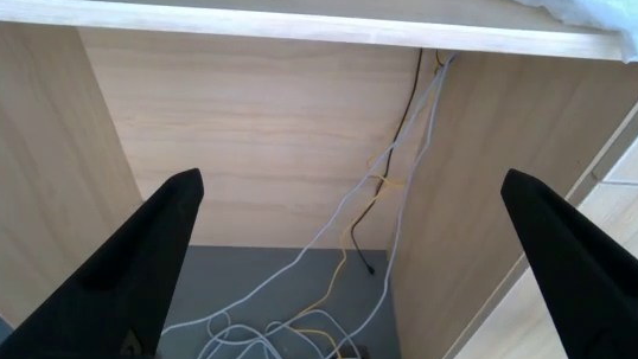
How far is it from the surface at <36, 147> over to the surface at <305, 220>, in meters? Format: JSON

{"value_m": 0.726}

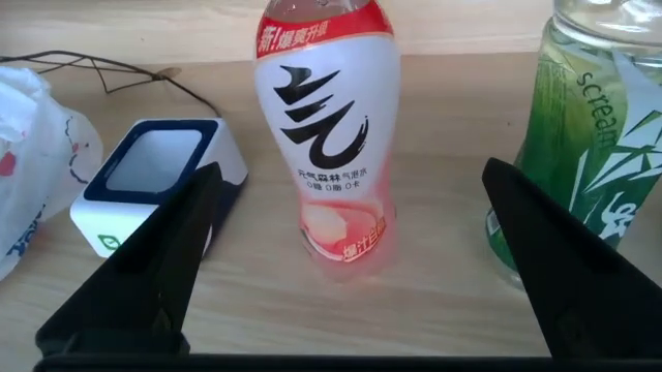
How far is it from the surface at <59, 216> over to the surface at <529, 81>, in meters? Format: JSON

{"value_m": 0.506}

